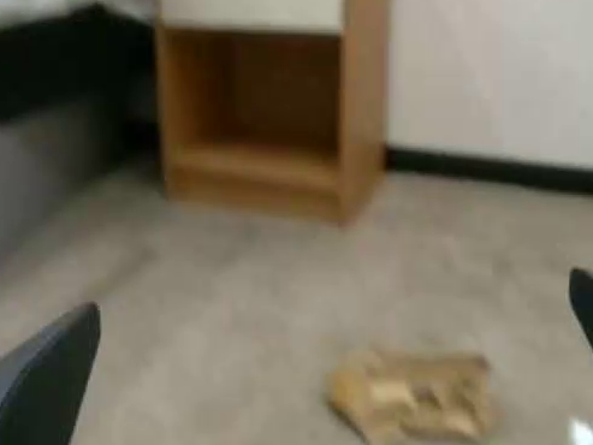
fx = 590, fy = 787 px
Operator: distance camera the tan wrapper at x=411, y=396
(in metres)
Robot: Depth: 0.646 m.
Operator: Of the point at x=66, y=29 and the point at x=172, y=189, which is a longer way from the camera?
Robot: The point at x=172, y=189 sits farther back.
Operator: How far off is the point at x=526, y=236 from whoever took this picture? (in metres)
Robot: It's 1.090 m away.
